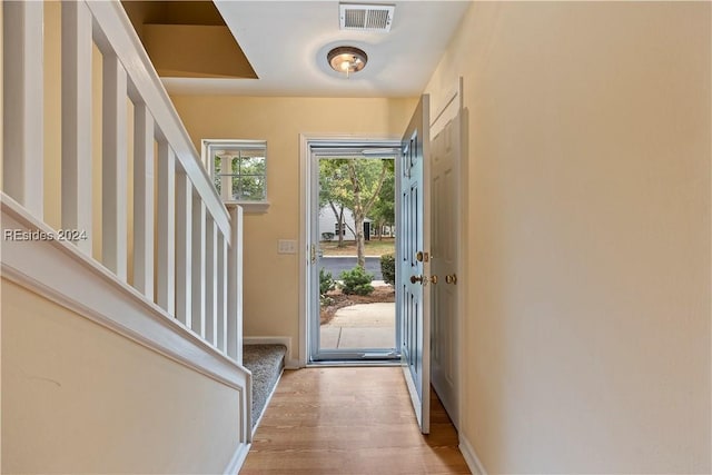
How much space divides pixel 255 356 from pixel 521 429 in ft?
6.36

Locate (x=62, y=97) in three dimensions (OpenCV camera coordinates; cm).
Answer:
(-67, -32, 77)

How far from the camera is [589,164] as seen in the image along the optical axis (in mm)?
869

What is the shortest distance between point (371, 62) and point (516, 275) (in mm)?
1759

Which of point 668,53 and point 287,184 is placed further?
point 287,184

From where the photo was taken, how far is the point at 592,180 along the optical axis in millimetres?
857

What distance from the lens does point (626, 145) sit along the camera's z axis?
2.46 ft

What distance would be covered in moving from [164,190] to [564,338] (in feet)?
4.27

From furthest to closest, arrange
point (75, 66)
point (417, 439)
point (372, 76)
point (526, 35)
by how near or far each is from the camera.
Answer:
point (372, 76), point (417, 439), point (526, 35), point (75, 66)

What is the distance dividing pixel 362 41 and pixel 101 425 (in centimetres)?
216

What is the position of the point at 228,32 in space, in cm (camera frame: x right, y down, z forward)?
(-96, -154, 256)

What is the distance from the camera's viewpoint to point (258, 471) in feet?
5.48

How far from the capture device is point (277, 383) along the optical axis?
257 cm

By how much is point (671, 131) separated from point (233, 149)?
2.93m

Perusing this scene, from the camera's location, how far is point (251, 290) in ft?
9.42

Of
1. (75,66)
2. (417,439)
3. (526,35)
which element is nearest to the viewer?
(75,66)

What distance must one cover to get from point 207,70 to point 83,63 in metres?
1.98

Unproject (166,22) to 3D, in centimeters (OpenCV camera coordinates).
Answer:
(-150, -170, 268)

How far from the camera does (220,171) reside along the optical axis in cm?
298

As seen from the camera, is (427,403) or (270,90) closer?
(427,403)

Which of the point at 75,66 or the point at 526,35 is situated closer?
the point at 75,66

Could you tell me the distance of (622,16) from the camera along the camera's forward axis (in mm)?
763

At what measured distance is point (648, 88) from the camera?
0.69 m
